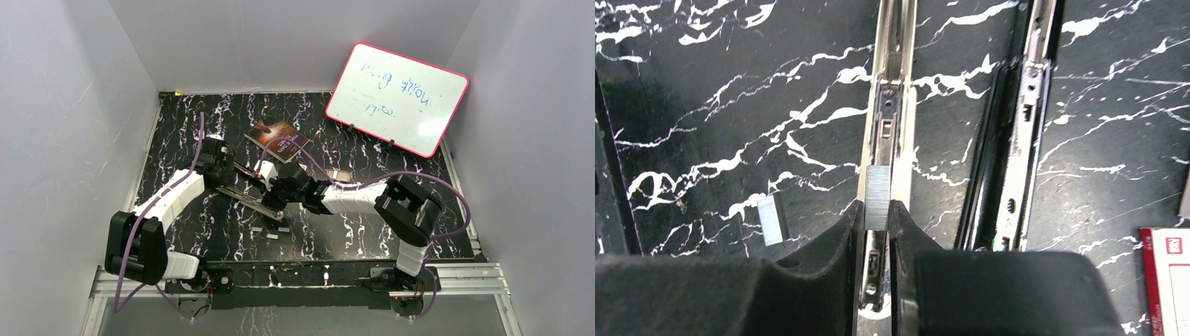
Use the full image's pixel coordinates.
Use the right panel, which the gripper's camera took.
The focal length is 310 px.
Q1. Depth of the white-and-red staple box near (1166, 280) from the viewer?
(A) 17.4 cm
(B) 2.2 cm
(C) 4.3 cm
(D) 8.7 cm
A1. A

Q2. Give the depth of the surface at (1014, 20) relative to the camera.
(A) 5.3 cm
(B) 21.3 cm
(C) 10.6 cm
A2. B

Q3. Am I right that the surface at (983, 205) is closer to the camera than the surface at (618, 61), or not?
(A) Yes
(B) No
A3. A

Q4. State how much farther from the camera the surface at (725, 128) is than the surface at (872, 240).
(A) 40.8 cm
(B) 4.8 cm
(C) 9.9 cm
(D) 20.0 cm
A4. B

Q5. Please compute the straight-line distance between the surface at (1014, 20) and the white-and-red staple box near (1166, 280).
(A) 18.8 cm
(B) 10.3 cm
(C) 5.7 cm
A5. A

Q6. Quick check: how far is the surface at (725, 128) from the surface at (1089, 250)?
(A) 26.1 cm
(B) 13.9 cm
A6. A

